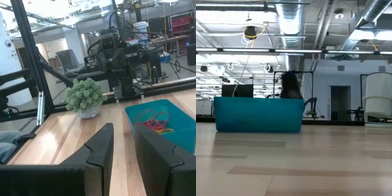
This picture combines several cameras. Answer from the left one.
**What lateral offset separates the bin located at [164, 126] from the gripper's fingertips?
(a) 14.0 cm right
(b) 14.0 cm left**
a

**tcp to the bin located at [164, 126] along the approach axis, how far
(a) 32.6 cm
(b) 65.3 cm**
a

